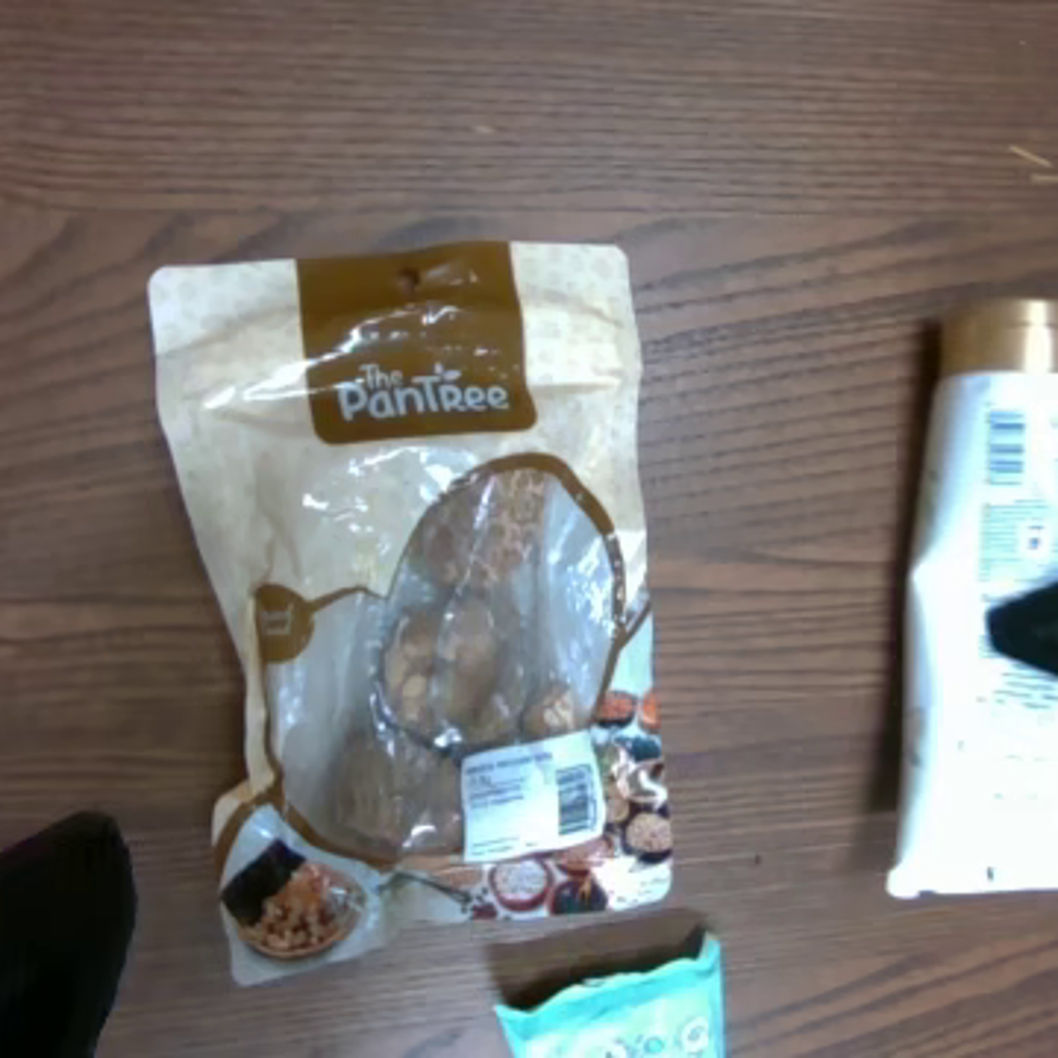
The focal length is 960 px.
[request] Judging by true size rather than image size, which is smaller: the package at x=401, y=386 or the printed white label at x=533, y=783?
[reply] The printed white label
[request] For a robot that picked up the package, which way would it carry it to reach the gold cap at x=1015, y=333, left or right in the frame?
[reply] Right
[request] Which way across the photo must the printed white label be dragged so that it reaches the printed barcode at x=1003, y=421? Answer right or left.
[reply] Right
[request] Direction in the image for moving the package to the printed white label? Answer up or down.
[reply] Down
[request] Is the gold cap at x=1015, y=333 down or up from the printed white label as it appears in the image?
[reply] Up
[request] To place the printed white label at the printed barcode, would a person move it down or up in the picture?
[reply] Up
